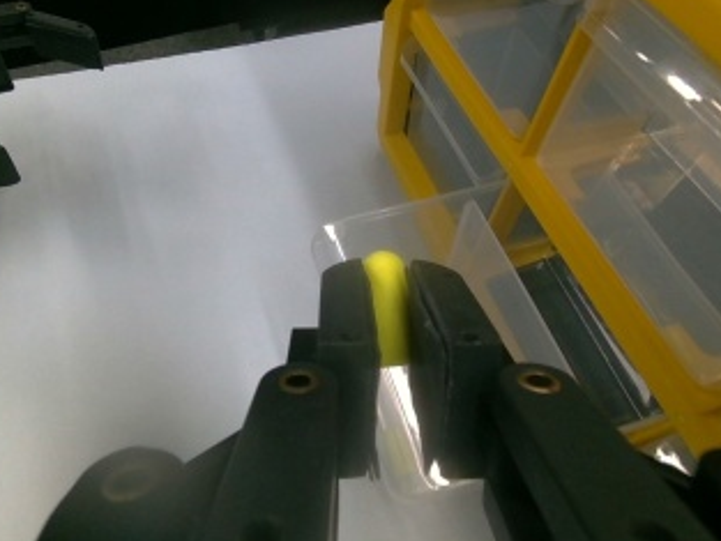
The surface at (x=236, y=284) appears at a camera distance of 12.5 inches.
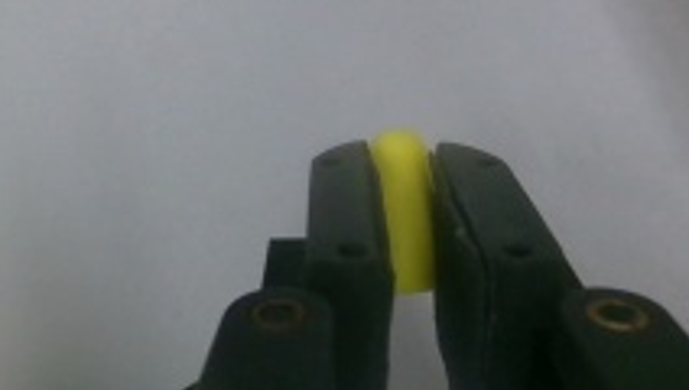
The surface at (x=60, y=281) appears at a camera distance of 5.9 inches.
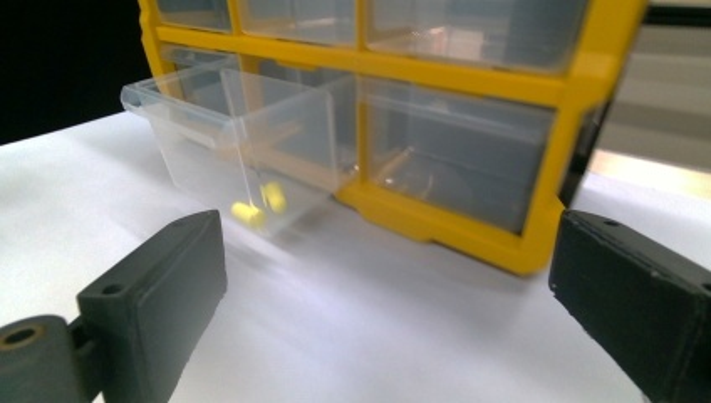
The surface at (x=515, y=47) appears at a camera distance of 6.8 inches.
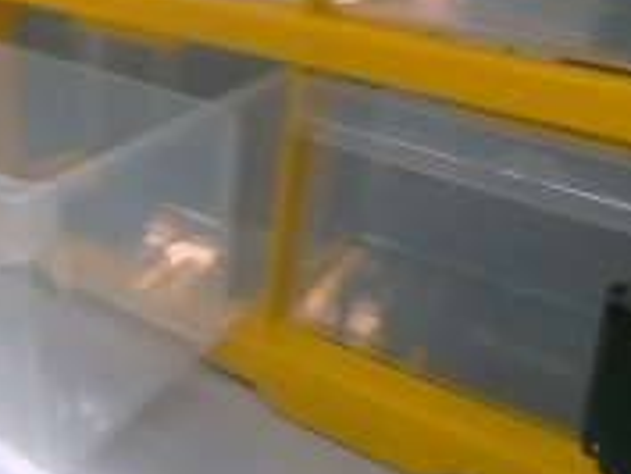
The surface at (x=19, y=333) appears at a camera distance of 6.1 inches.
